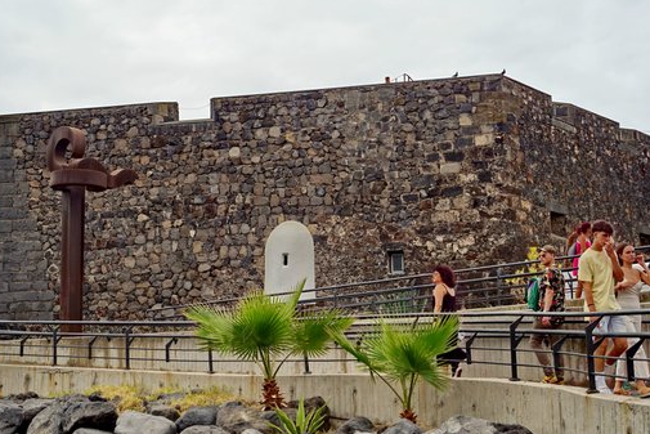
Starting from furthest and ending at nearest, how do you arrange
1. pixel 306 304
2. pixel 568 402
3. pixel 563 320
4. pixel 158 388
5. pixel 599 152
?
pixel 599 152, pixel 306 304, pixel 158 388, pixel 563 320, pixel 568 402

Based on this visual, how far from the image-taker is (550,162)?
23944mm

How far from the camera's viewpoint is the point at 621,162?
26505 millimetres

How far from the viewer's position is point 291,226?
23.6m

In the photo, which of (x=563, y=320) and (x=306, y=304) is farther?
(x=306, y=304)

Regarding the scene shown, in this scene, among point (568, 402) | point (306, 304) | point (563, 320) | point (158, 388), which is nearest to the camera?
point (568, 402)

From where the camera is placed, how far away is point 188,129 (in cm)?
2454

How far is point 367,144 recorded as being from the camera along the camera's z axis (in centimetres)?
2332

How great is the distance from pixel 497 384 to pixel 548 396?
1070 millimetres

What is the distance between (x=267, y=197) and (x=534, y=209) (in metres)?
6.24

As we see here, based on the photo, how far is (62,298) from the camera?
725 inches

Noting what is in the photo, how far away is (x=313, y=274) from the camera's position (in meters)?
23.2

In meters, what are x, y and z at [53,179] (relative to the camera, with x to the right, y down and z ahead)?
(-5.19, -0.71, 19.12)

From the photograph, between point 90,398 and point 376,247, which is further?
point 376,247

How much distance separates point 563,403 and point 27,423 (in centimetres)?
860

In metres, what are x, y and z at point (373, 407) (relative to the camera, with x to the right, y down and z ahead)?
(0.58, 2.27, 11.90)

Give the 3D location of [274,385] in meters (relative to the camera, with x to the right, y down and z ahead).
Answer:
(-0.64, 2.13, 12.66)

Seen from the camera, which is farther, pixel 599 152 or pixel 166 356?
pixel 599 152

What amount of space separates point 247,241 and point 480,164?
5.71 metres

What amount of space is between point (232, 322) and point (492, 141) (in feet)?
38.9

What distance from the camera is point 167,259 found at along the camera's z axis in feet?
79.3

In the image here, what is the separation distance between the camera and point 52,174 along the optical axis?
1929 cm

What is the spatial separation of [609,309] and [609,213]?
1666cm
